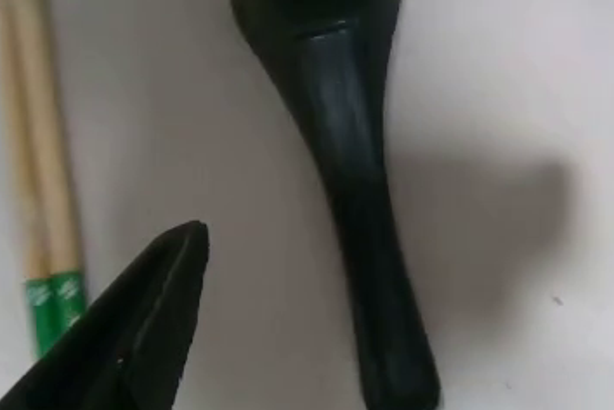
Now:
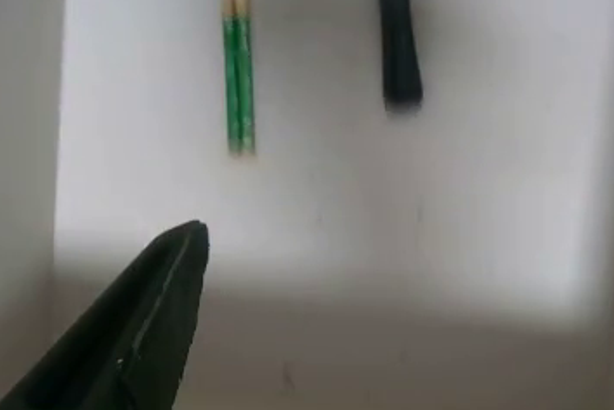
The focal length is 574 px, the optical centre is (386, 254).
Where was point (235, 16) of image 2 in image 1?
[49, 276]
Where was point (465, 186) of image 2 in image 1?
out of view
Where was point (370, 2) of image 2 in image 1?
[318, 220]
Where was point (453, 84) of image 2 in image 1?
[490, 346]
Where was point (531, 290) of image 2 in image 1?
out of view
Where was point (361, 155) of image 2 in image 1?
out of view
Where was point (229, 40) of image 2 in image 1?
[44, 328]
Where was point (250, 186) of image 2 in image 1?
out of view
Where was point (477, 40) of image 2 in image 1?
[525, 264]
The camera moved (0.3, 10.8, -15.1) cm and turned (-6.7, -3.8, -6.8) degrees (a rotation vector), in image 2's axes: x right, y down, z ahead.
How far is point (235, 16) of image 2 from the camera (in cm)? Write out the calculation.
Match in image 1: (49, 276)
Lens distortion: small
Without the rotation = (49, 276) rotated by (6.7, 3.8, 6.8) degrees = (100, 173)
Shift in y = 173 − 16 = 157 px
Pixels from centre = 173 − 254 = -81 px
Depth = (focal length × move down − pixels from centre × move ahead) / shift = (574 × 10.8 − (-81) × (-15.1)) / 157 = (6199.2 − 1223.1) / 157 = 4976.1 / 157 = 31.7 cm
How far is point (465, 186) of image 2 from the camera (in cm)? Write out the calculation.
Match in image 1: out of view, so can't triangulate
Depth ≈ 33.3 cm
